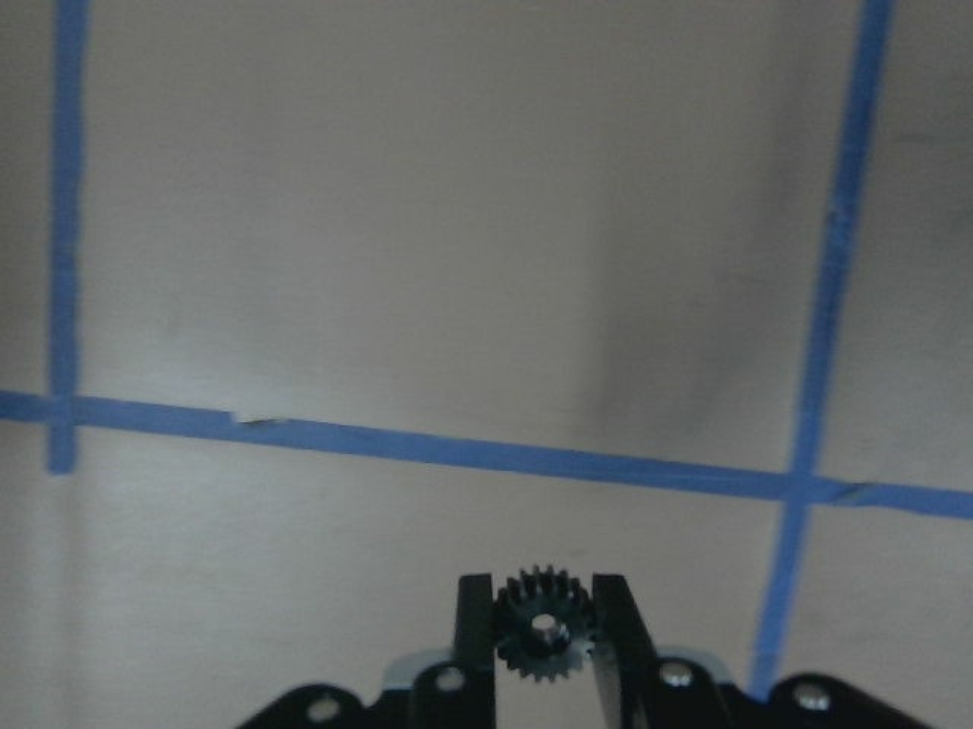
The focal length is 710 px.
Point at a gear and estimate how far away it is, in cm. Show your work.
Pixel: (541, 611)
Endpoints: (544, 570), (544, 676)
Span in the image = 676 − 570 = 106 px
Real span ≈ 2.2 cm
Depth = focal length × real span / span in the image = 710 × 2.2 / 106 = 14.7 cm
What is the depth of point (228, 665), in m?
0.246
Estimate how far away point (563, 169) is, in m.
0.223
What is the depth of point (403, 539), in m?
0.241
